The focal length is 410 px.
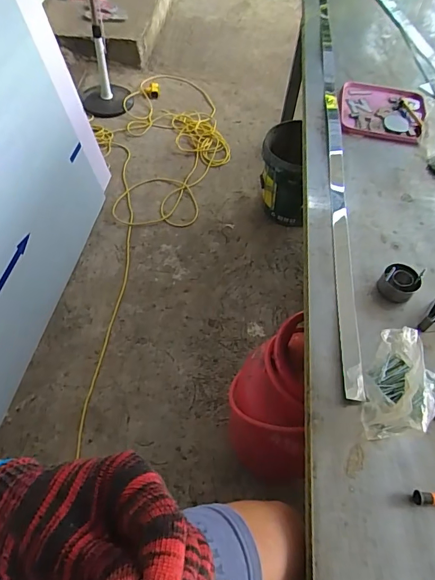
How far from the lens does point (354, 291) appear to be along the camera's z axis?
0.640 meters

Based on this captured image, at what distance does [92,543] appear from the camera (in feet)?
0.677

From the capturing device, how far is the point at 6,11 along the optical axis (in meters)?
1.122

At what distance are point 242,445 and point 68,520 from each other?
1.047m

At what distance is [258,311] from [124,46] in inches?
74.22

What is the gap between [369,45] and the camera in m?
1.184

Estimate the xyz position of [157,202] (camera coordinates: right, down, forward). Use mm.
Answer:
(-263, -383, 1790)

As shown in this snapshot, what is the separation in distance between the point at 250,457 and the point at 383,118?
92.5 cm

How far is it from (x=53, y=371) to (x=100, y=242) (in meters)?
0.549

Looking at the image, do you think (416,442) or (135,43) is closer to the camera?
(416,442)

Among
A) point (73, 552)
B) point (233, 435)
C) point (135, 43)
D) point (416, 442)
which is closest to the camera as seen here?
point (73, 552)

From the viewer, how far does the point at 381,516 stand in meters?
0.460

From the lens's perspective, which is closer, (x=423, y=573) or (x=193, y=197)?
(x=423, y=573)

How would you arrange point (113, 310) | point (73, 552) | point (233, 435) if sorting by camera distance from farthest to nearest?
point (113, 310)
point (233, 435)
point (73, 552)

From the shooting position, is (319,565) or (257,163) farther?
(257,163)

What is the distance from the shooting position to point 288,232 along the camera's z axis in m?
1.754

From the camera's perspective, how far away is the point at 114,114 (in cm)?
216.0

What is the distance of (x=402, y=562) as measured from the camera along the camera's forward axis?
434 millimetres

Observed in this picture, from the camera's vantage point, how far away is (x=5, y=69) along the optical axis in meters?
1.197

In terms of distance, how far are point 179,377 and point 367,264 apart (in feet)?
2.757

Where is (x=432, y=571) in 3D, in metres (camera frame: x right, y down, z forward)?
(0.222, 0.291, 0.431)

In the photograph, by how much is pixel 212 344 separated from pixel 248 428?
0.320 metres

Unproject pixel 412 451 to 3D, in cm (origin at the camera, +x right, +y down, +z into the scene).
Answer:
(23.4, 19.3, 50.0)
